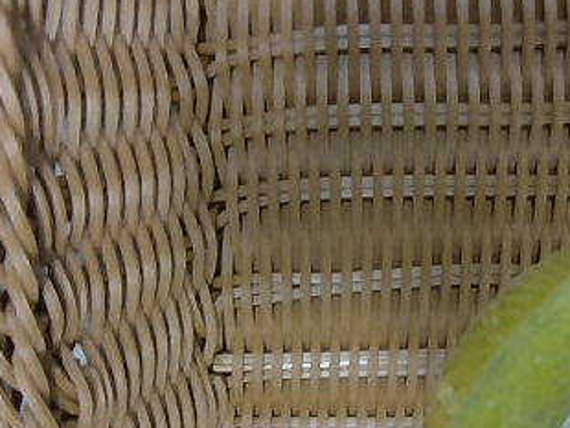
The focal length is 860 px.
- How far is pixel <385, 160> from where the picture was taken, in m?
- approximately 0.229 m
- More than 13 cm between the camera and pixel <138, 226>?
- yes
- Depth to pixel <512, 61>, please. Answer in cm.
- approximately 22.1 cm
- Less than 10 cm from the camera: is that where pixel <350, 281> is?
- no
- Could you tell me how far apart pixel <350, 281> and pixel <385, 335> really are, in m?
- approximately 0.018 m
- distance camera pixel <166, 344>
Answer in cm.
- approximately 22.6 cm
